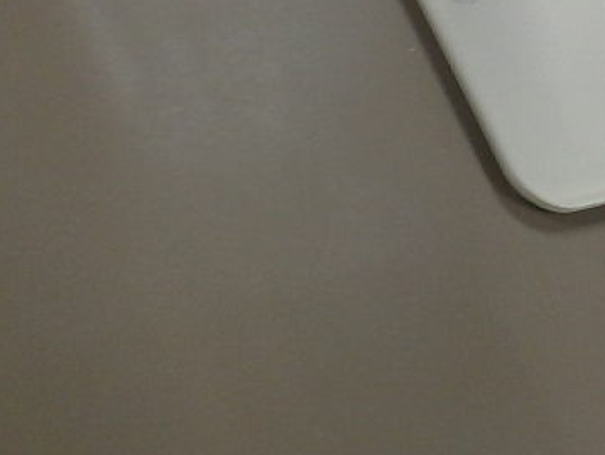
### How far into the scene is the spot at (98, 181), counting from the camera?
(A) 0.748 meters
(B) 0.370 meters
B

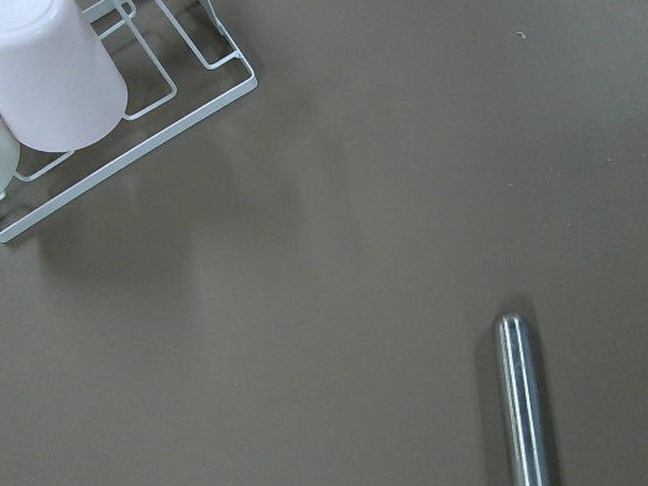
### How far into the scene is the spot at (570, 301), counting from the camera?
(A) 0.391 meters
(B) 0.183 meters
A

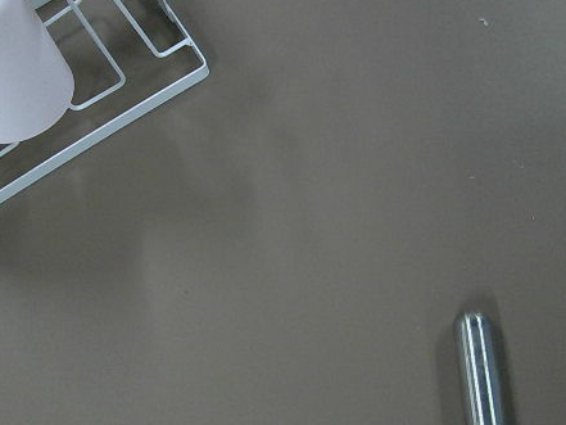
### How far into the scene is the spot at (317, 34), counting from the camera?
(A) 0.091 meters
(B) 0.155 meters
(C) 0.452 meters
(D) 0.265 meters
C

